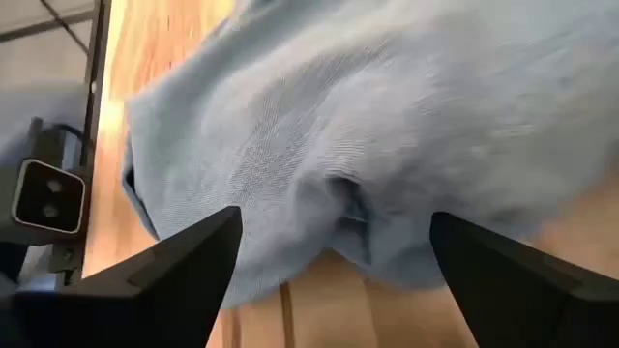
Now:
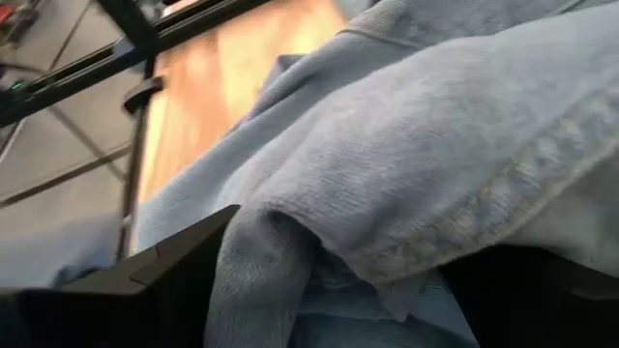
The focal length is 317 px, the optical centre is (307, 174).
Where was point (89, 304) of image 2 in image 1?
on the gripper
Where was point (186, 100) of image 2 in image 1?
out of view
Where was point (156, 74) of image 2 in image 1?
out of view
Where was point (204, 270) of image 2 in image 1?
on the gripper
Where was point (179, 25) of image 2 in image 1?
out of view
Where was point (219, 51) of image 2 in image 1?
out of view
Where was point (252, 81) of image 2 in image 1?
out of view
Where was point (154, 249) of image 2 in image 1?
on the gripper
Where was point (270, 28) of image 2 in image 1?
out of view
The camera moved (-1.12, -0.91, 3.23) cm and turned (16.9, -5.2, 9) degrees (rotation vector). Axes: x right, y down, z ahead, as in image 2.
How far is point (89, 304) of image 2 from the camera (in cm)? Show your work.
Same point in image 1: it moves with the camera, so can't triangulate
Estimated depth ≈ 4.5 cm
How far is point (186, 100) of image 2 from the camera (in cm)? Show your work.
Same point in image 1: out of view, so can't triangulate
Estimated depth ≈ 35.9 cm
